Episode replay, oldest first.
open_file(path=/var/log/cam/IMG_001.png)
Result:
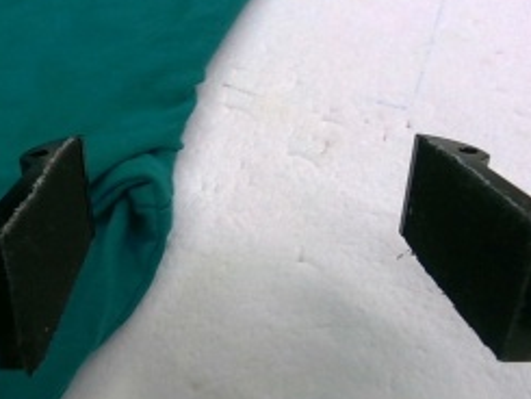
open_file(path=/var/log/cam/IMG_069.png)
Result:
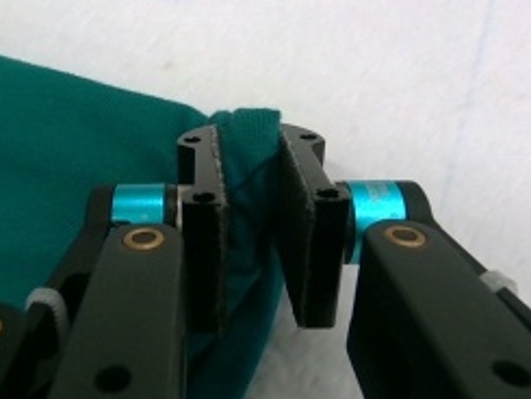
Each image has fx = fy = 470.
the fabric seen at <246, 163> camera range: 10.4 centimetres
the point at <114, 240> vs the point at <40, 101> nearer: The point at <114, 240>
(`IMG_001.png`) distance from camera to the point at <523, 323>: 8.2 centimetres
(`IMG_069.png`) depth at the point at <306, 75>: 13.3 centimetres
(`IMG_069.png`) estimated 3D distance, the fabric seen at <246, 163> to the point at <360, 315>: 4.2 centimetres
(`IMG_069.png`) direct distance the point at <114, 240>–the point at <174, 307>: 1.8 centimetres
